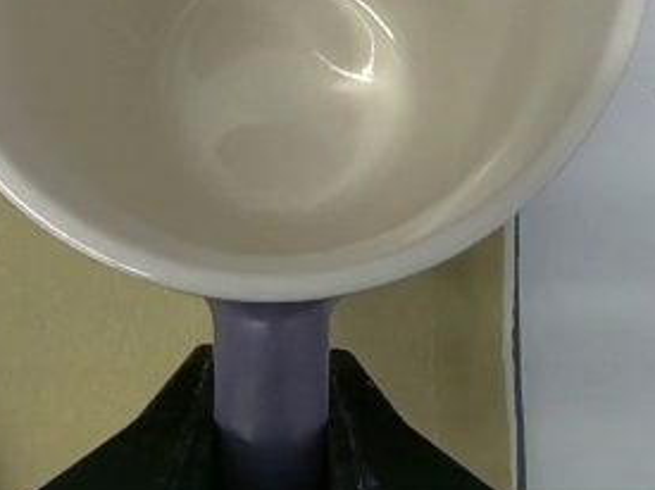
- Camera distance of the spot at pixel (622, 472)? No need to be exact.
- 242 mm
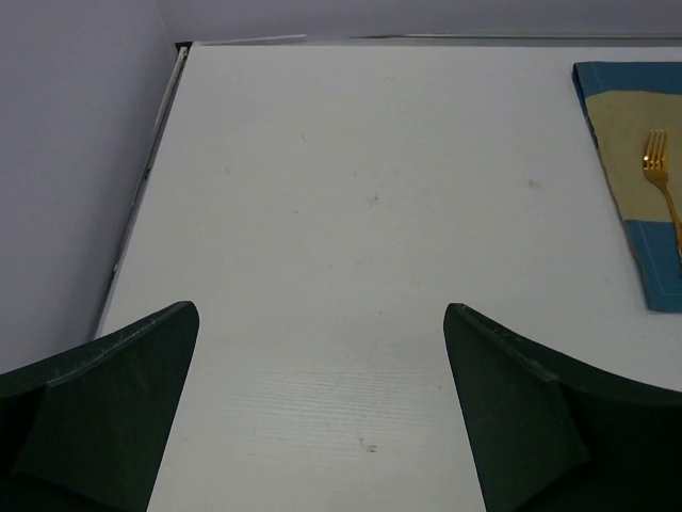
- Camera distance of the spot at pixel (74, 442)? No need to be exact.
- 80 mm
